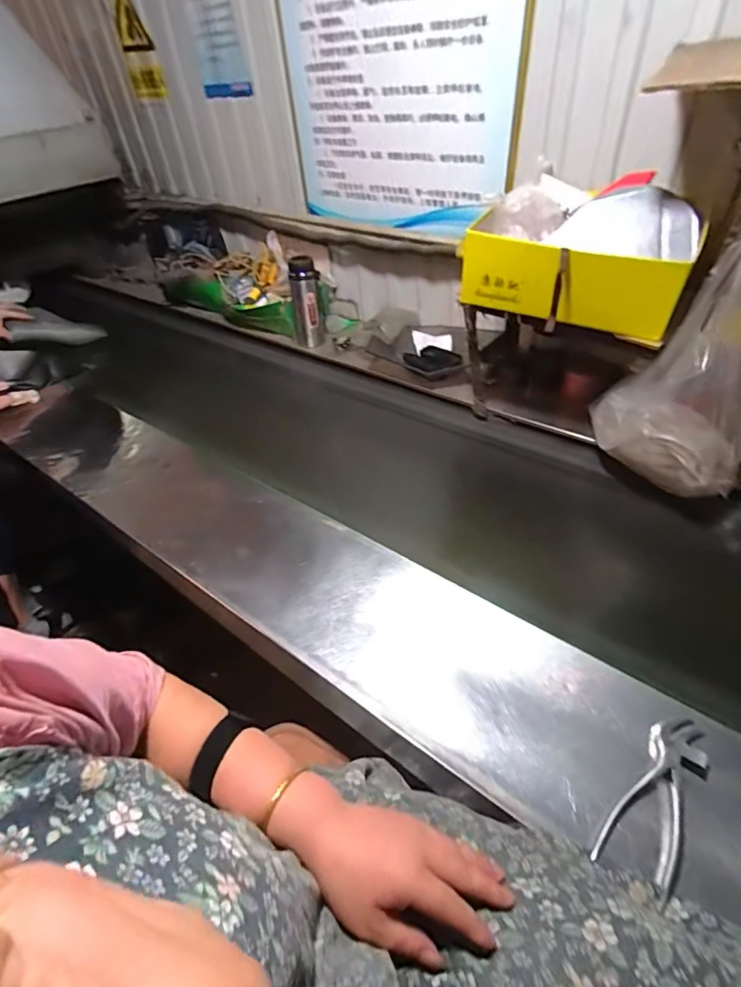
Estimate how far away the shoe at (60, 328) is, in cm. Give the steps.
Opposite edges: (3, 325), (103, 329)
Physical span parallel to the image plane ≈ 29.2 cm
Span in the image = √((103 - 3)² + (329 - 325)²) = 100 px
Focal length ≈ 460 px
Distance = focal length × physical span / span in the image = 460 × 29.2 / 100 = 134.3 cm
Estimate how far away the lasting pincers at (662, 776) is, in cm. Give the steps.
Opposite edges: (668, 721), (597, 862)
Physical span parallel to the image plane ≈ 16.7 cm
Span in the image = √((668 - 597)² + (862 - 721)²) = 158 px
Distance = focal length × physical span / span in the image = 460 × 16.7 / 158 = 48.6 cm
